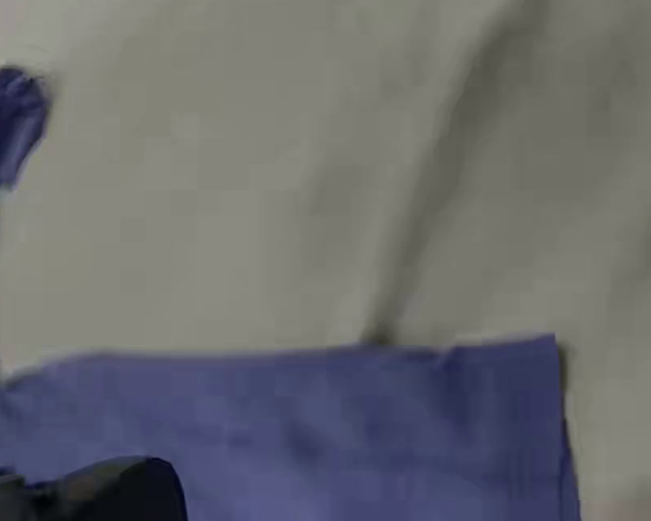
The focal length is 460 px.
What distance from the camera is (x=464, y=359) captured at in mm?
152

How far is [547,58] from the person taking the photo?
0.512 ft

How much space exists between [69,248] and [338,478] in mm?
231

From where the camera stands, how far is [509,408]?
0.141 metres

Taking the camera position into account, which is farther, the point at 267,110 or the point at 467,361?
the point at 267,110

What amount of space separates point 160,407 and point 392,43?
0.204m

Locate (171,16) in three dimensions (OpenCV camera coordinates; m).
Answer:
(-0.118, -0.170, 0.292)

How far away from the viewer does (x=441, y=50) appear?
0.589 ft

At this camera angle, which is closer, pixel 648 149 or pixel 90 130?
pixel 648 149

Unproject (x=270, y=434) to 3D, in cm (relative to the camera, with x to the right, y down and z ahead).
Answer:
(-2.4, 6.9, 17.7)

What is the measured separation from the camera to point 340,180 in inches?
7.43

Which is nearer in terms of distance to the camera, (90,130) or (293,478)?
(293,478)

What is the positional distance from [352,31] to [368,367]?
0.511 feet

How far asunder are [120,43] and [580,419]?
385 mm

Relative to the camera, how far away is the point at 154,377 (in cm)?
22.0

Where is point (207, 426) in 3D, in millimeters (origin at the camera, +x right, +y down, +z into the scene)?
(-55, 73, 196)

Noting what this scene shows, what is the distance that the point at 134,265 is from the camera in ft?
0.800

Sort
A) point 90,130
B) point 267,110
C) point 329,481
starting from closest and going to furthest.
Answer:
point 329,481 → point 267,110 → point 90,130

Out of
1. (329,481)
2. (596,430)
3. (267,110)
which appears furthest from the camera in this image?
(267,110)

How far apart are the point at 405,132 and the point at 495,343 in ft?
0.298

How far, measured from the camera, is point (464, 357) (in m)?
0.152

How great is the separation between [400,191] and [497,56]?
0.070 meters

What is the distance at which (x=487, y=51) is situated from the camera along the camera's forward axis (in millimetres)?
169
